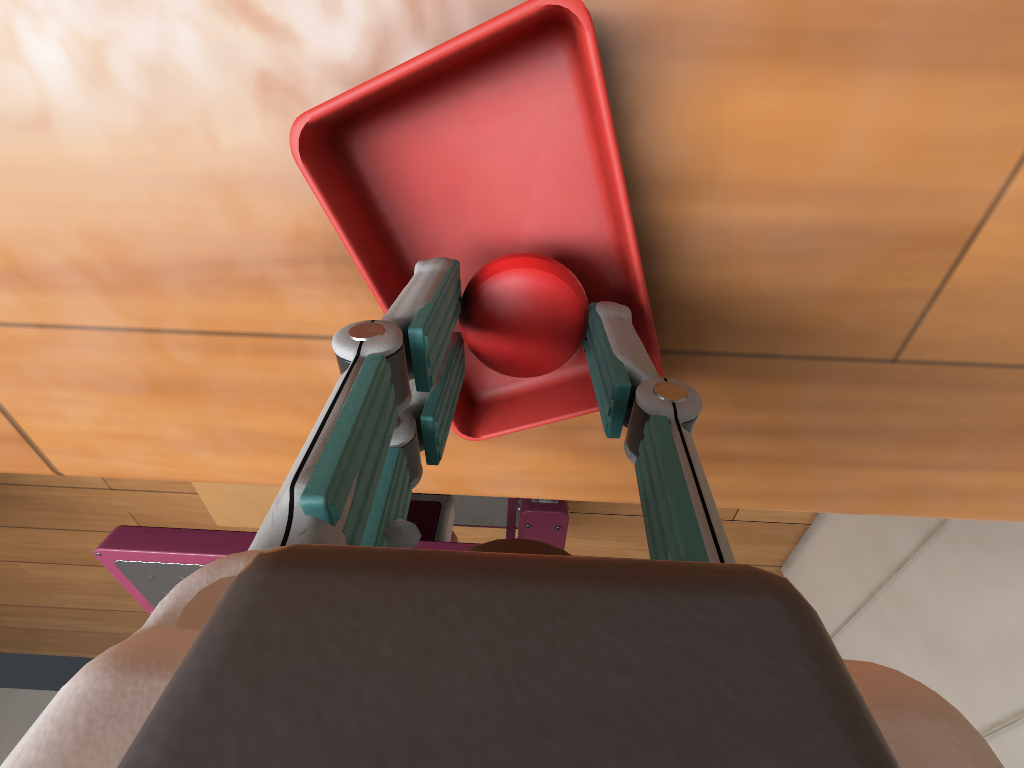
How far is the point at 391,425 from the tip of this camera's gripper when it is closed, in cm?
5.5

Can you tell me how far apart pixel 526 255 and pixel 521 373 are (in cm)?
4.0

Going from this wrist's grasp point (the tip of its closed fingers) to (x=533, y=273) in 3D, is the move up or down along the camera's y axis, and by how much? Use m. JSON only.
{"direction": "up", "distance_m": 0.023}

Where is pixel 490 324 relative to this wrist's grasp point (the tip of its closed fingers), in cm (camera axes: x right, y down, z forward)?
(-1.0, -0.9, 0.5)

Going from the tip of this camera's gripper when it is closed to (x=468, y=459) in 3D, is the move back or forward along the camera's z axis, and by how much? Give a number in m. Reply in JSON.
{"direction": "forward", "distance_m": 0.103}

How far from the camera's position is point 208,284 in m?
0.18

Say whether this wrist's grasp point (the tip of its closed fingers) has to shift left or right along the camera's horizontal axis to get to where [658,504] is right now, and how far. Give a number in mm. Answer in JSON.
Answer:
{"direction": "right", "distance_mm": 25}

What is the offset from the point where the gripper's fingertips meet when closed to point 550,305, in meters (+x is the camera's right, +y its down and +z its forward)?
(0.008, -0.014, 0.000)

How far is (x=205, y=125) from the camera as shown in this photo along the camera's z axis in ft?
0.48

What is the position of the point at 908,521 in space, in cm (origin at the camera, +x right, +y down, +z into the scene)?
(112.5, 39.0, 120.4)

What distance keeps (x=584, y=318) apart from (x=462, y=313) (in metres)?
0.04

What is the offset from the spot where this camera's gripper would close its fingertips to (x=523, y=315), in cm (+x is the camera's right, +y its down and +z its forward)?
(0.0, -1.1, 0.2)

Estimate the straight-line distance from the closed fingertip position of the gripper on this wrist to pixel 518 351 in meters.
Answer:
0.01

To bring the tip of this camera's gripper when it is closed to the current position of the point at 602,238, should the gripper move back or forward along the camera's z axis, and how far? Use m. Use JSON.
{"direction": "forward", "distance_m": 0.028}

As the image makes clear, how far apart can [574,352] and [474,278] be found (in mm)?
41

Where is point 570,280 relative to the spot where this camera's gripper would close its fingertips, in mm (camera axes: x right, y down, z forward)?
(15, -22, -1)

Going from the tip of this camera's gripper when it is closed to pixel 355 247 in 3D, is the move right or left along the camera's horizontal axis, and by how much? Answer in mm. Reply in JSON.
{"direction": "left", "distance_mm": 55}

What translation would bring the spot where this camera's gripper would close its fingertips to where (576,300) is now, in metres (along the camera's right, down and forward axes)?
(0.017, -0.016, 0.000)

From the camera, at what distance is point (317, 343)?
19.6 centimetres

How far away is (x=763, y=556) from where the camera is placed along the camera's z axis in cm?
172.6
